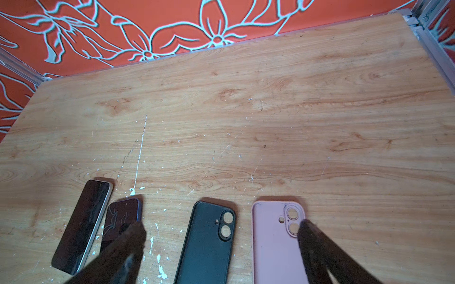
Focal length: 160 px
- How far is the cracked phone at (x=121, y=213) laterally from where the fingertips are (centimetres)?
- left 18.2 cm
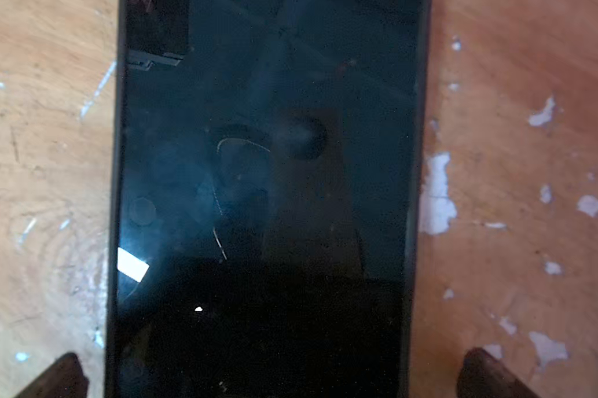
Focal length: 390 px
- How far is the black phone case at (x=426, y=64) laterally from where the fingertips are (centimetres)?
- right 4.0 cm
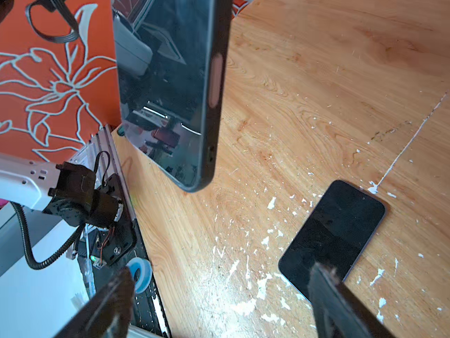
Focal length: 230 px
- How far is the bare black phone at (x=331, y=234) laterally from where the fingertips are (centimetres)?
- right 14.5 cm
